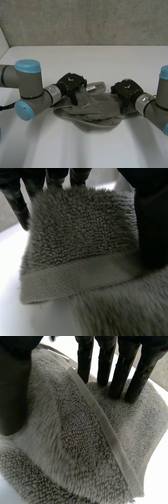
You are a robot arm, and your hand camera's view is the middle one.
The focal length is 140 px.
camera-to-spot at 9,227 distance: 54.6 cm
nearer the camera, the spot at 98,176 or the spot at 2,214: the spot at 2,214
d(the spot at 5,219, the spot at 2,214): 2.2 cm
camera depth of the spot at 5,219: 53.3 cm
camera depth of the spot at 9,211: 54.0 cm
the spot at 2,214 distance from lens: 52.3 cm
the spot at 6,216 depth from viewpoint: 53.3 cm
